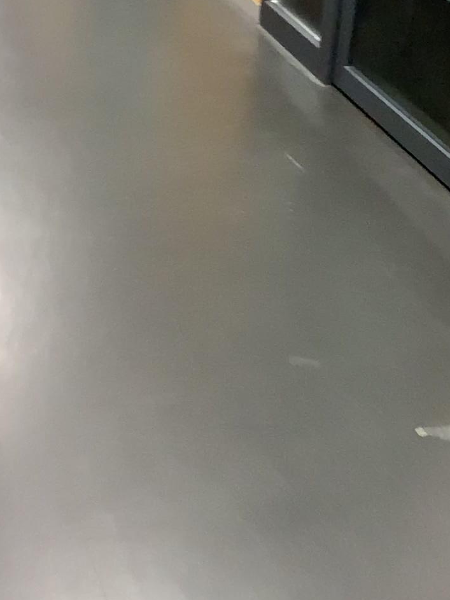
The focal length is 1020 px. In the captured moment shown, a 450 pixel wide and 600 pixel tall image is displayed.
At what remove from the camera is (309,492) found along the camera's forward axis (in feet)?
6.38

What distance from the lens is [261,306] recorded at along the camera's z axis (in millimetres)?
2439

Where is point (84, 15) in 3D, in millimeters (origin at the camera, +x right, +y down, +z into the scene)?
(-558, -1126, 3979)

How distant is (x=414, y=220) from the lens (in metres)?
2.83

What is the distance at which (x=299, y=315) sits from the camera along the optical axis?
2.42 metres

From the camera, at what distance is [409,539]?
186cm

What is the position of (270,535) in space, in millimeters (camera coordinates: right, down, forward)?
(83, 417, 1851)

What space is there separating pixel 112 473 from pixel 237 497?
0.24 meters

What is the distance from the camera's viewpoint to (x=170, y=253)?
2600 millimetres

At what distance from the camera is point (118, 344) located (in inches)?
89.6

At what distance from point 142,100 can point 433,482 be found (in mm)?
1838

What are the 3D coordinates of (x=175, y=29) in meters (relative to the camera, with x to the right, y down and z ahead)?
(-0.20, -1.06, 3.95)

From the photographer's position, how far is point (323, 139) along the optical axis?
323 cm

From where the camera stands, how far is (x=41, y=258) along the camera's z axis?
2524 millimetres

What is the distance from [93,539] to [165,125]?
5.59 feet
